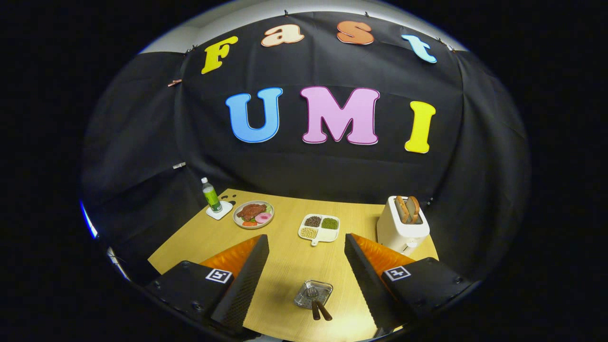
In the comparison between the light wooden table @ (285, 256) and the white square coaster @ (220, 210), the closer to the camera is the light wooden table.
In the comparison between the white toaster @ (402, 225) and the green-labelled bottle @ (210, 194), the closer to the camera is the white toaster.
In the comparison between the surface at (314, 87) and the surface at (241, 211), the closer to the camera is the surface at (314, 87).
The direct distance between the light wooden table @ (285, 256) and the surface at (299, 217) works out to twenty-five centimetres.
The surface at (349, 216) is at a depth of sixty-nine centimetres.
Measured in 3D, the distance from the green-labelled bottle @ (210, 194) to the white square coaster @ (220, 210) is twelve centimetres.
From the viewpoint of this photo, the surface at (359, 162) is seventy-five centimetres away.
